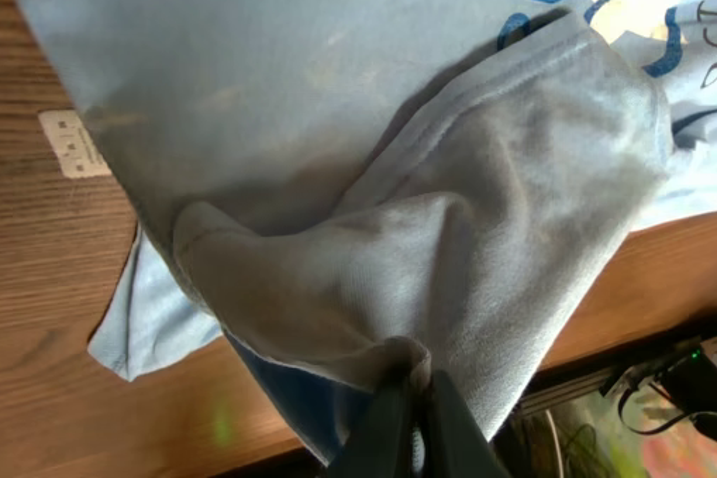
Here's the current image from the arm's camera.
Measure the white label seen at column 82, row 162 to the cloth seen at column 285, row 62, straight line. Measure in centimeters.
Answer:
Between the white label seen at column 82, row 162 and the cloth seen at column 285, row 62, the distance is 8.1 cm.
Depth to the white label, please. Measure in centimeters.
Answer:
From where the picture was taken, the white label is about 16.1 cm away.
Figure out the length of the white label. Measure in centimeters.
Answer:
The actual length of the white label is close to 2.6 cm.
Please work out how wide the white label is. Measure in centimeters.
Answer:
The width across the white label works out to 1.3 cm.
